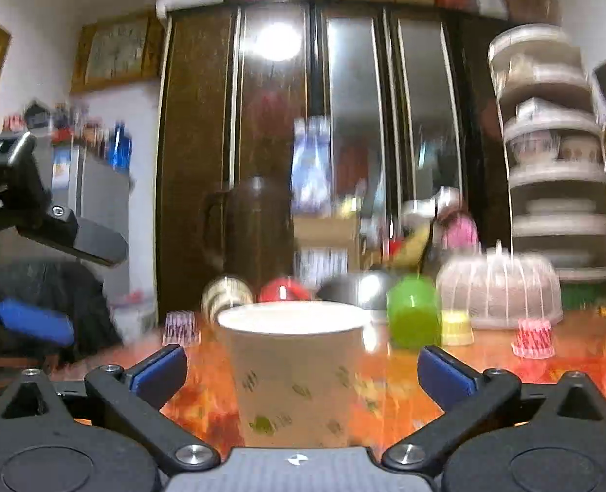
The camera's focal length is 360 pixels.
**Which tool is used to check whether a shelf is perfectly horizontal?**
A spirit level

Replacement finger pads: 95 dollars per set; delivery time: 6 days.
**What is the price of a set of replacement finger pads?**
A set of replacement finger pads costs 95 dollars.

**How far off is the tiered dish rack located at [556, 199] from whoever took this picture? A rough figure will do. Reply in plain English.**
From the lens, the tiered dish rack located at [556, 199] is about 57 cm away.

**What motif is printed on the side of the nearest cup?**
Leaves

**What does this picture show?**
A robot gripper faces a paper cup on a cluttered orange table, with tall dark cabinets and a tiered white rack behind.

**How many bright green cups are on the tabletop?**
Just one

